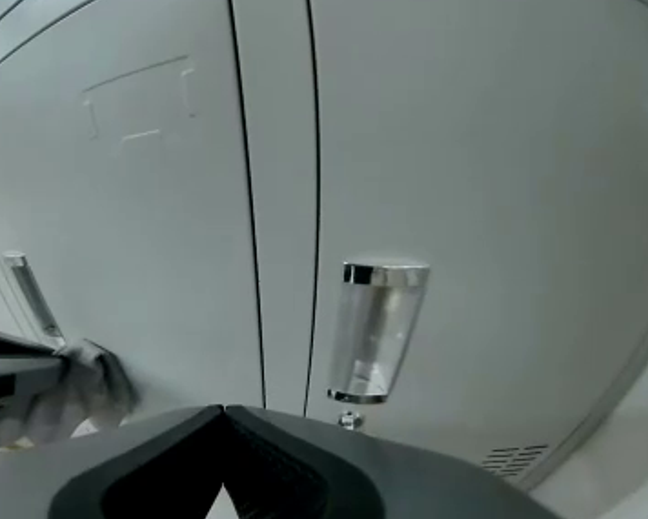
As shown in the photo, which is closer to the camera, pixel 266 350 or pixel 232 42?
pixel 232 42

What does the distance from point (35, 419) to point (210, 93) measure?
0.281 metres

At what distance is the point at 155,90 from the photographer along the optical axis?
0.101 meters

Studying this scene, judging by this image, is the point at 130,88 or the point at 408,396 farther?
the point at 408,396

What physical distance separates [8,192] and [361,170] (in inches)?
9.84

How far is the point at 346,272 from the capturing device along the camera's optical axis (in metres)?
0.144

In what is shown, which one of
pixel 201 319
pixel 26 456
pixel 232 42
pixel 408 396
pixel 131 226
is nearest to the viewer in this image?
pixel 26 456

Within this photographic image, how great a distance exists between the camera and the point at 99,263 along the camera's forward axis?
0.473 feet

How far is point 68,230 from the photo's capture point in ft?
0.435

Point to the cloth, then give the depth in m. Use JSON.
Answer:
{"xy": [86, 386], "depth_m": 0.169}

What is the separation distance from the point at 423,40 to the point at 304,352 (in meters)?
0.171

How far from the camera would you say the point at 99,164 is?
115mm

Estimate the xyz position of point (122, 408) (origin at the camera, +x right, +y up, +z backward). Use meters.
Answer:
(-0.189, -0.152, -0.200)

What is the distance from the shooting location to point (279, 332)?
16.4 centimetres

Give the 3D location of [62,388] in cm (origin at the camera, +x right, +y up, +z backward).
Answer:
(-21.3, -11.4, -14.9)

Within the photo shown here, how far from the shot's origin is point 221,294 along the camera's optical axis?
0.152m

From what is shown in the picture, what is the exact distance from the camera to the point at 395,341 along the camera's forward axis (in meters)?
0.164

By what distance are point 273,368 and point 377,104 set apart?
16.4cm
